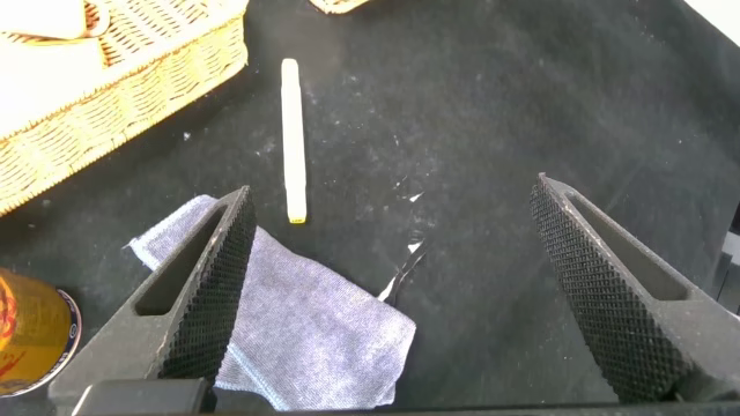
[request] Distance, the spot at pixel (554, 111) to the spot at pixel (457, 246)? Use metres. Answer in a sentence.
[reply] Going straight from the spot at pixel (554, 111) to the spot at pixel (457, 246) covers 0.214 m.
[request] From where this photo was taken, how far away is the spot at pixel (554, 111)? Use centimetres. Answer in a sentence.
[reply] The estimated depth of the spot at pixel (554, 111) from the camera is 41.3 cm.
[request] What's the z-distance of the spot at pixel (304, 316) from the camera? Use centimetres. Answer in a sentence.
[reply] The spot at pixel (304, 316) appears at a camera distance of 24.5 cm.
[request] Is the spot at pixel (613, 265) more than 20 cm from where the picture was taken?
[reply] no
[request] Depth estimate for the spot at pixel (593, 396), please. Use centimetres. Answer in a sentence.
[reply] The camera is separated from the spot at pixel (593, 396) by 29.9 cm.
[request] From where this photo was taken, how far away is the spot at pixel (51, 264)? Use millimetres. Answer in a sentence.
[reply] The camera is separated from the spot at pixel (51, 264) by 242 mm.
